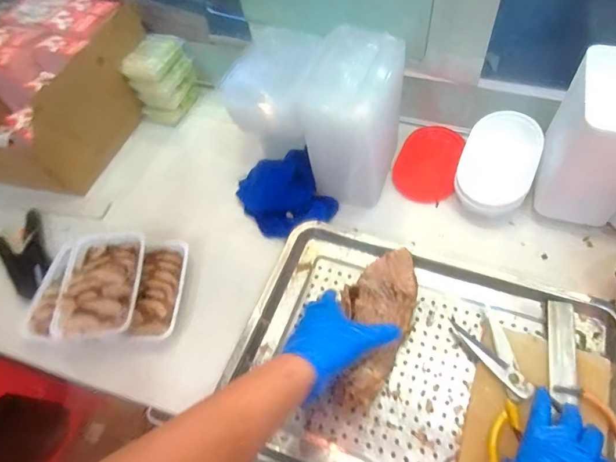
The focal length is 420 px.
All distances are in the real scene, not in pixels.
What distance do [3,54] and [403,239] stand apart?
739 mm

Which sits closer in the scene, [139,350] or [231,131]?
[139,350]

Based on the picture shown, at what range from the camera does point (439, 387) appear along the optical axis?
53.4cm

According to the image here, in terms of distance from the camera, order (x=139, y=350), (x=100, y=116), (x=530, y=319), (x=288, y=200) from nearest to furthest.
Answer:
(x=530, y=319) < (x=139, y=350) < (x=288, y=200) < (x=100, y=116)

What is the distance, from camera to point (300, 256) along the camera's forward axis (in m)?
0.65

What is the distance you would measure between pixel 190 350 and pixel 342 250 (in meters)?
0.27

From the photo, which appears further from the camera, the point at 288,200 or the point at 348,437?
the point at 288,200

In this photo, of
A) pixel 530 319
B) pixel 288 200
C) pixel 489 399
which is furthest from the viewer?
pixel 288 200

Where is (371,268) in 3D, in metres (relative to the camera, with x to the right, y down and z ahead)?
(0.088, 0.052, 0.573)

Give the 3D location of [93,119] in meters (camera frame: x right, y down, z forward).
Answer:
(-0.379, -0.198, 0.790)

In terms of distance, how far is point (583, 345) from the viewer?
0.53 metres

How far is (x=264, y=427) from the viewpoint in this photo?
37.4 centimetres

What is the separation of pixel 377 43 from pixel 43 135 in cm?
54.3

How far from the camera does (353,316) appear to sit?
0.54 meters

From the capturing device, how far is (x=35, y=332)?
65.7 cm

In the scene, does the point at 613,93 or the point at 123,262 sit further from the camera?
the point at 123,262

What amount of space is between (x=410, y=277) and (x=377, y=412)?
0.18 meters

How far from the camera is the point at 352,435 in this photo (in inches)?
20.49

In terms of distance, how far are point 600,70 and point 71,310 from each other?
80.3 cm

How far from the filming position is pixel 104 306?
62.8 cm

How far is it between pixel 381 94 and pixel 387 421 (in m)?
0.45

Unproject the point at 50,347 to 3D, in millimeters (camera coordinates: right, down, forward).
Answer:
(-366, 167, 644)

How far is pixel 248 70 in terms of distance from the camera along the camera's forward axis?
2.213 ft
